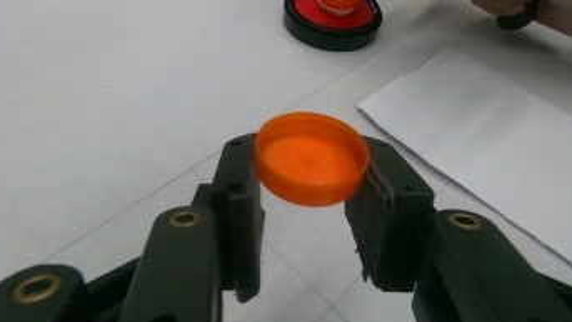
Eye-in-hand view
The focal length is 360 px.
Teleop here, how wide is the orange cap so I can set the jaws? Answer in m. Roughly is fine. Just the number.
0.03
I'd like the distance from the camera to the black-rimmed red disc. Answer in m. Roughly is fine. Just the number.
0.24
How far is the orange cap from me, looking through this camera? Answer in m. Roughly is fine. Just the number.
0.11
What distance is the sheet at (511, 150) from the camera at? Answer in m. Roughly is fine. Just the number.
0.21
